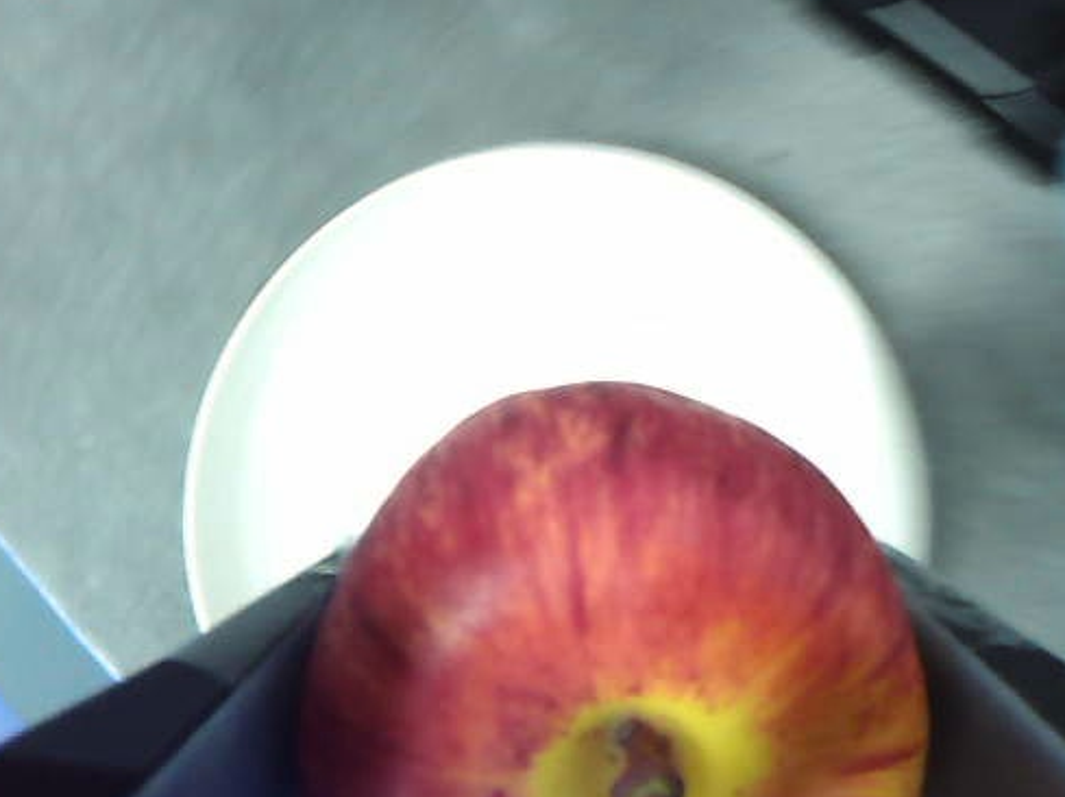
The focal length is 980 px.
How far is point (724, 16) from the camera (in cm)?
30.2
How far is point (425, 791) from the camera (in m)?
0.087
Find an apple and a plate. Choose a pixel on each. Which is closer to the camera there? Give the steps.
Apple: at (608, 584), depth ≈ 8.7 cm
Plate: at (502, 273), depth ≈ 29.1 cm
Depths: 8.7 < 29.1
Closer to the camera: apple
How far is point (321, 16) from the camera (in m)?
0.319
